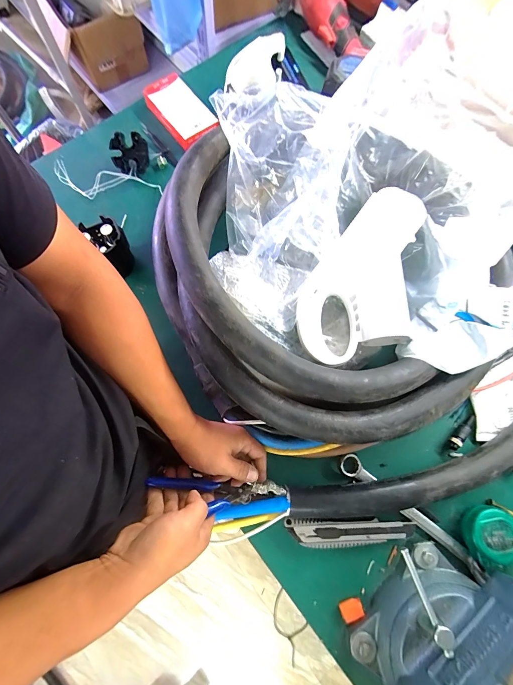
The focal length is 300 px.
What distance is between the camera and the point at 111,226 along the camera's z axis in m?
0.446

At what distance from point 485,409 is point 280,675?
126.4cm

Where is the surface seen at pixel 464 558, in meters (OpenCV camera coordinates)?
(0.272, 0.288, 0.407)

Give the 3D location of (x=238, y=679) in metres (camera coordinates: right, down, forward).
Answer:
(-0.069, 1.230, 1.003)

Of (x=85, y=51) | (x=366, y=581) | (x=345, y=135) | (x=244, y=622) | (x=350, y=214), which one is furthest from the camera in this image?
(x=85, y=51)

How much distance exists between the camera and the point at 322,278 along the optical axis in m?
0.456

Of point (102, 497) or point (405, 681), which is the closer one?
point (102, 497)

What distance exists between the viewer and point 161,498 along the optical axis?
345mm

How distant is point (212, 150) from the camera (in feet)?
1.412

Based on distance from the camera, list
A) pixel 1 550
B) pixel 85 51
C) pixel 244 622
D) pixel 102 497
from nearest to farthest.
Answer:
pixel 1 550, pixel 102 497, pixel 244 622, pixel 85 51

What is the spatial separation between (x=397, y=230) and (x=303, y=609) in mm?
518

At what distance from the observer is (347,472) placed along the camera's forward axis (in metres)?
0.419

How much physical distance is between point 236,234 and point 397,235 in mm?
223

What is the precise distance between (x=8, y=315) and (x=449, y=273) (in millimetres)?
495

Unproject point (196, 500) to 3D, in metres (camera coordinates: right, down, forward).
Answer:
(-0.066, 0.171, 0.305)

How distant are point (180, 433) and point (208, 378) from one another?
0.308 feet

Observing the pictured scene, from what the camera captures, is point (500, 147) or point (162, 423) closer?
point (162, 423)

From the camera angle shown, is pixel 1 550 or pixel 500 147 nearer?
pixel 1 550

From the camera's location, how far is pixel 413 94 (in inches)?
21.62

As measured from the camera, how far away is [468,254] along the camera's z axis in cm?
44.4

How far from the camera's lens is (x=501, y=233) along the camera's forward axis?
1.421 feet

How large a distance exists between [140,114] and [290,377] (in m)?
0.625

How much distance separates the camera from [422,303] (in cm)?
43.9
